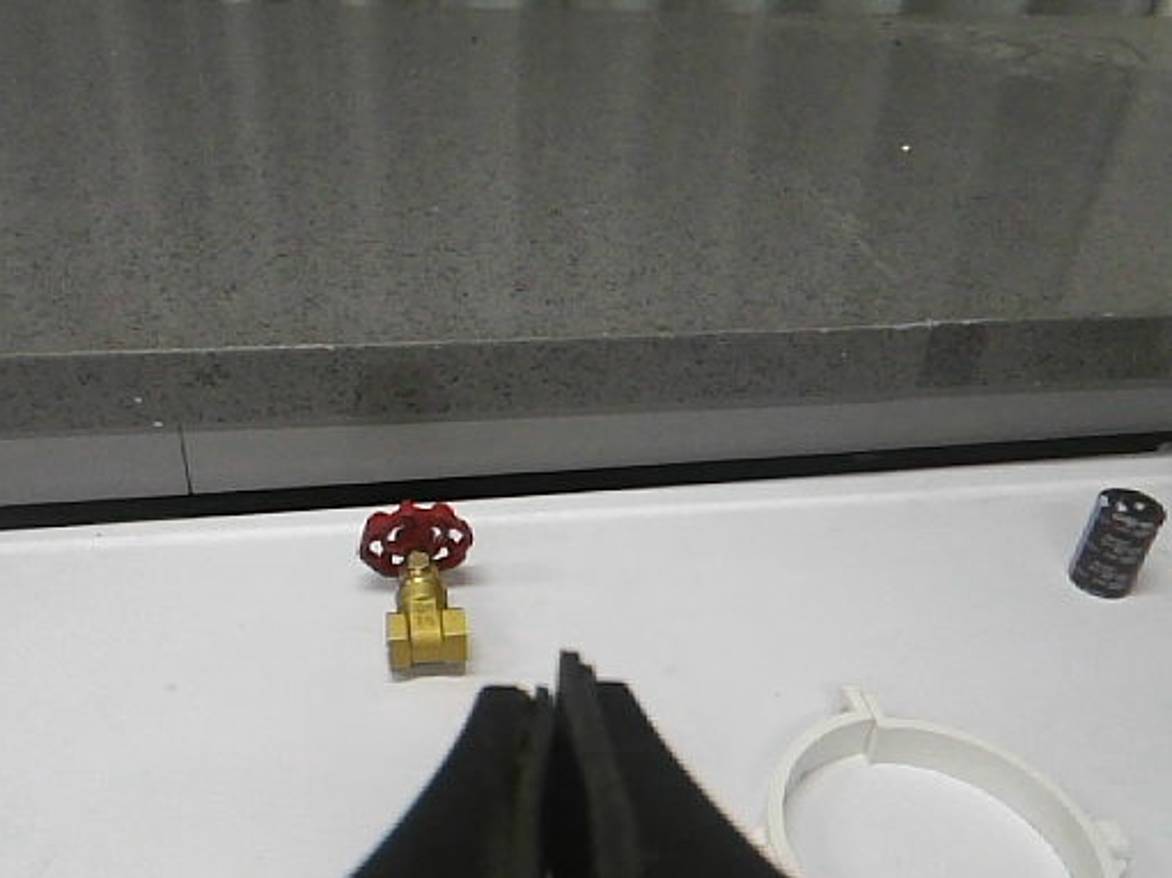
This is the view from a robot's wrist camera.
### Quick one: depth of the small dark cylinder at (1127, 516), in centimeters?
51.1 cm.

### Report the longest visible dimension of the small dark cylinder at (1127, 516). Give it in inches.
2.0 in.

